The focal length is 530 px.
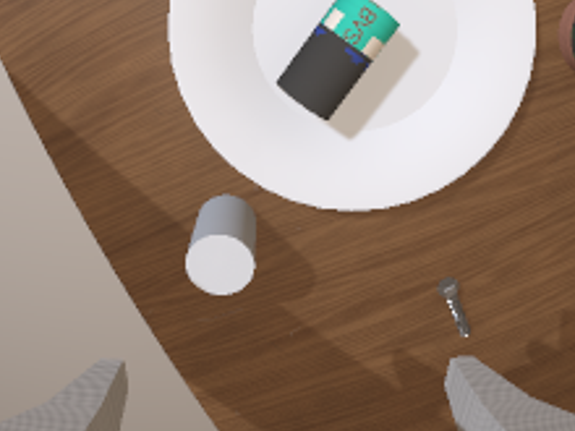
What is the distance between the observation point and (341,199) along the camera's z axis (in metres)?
0.294

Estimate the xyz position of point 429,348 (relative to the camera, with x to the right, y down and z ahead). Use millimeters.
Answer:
(101, 94, 361)

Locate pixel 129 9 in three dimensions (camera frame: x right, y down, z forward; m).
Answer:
(-0.084, -0.110, 0.263)

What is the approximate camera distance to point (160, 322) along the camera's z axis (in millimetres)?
343

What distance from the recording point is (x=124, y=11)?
26.3 centimetres

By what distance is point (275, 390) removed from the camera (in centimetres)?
37.0

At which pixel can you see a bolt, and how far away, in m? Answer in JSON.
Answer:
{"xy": [456, 306], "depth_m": 0.336}

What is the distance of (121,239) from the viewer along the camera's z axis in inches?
12.51

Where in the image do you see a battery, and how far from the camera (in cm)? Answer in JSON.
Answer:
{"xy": [338, 53], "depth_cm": 24.2}

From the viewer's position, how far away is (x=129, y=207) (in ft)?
1.015

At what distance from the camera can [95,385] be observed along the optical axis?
0.121 m

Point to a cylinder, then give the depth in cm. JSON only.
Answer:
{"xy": [223, 246], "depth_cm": 26.3}

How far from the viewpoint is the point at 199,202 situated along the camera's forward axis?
0.310 meters
